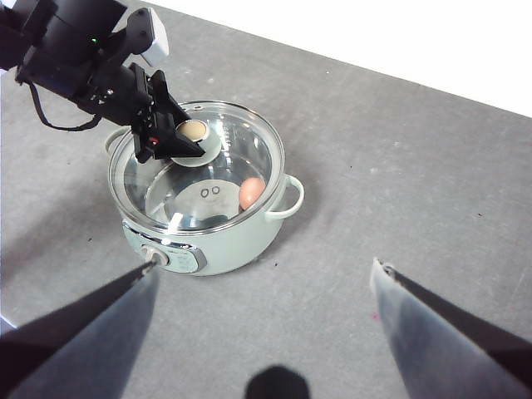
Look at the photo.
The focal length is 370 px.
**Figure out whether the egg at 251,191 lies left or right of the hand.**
Left

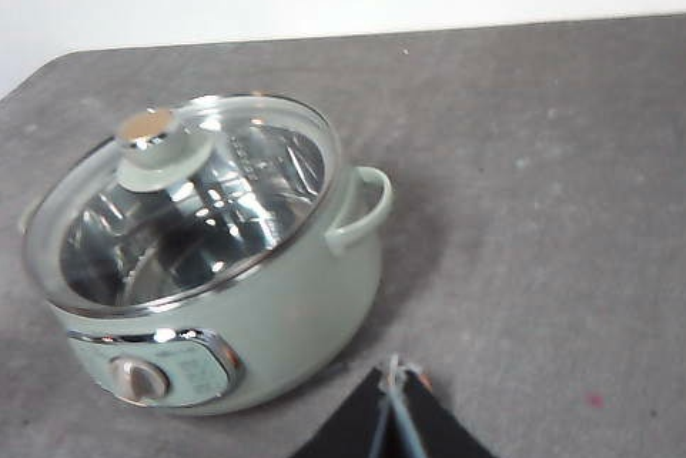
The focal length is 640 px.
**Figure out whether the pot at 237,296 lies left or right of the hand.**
Left

